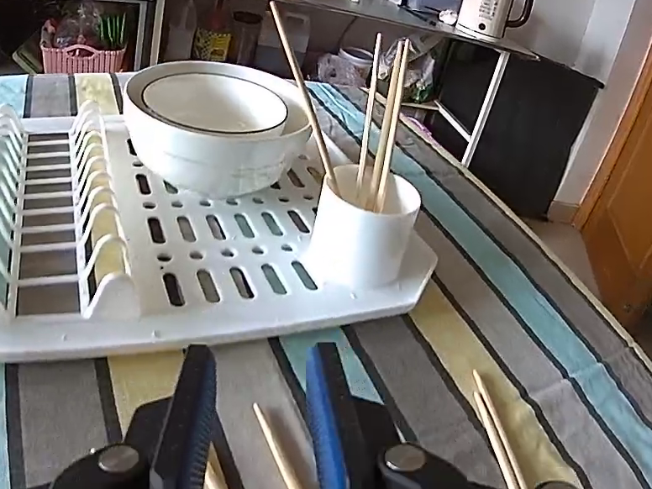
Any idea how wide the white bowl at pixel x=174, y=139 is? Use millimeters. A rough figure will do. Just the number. 134
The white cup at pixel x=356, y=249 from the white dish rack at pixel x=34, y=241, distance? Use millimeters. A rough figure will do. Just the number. 218
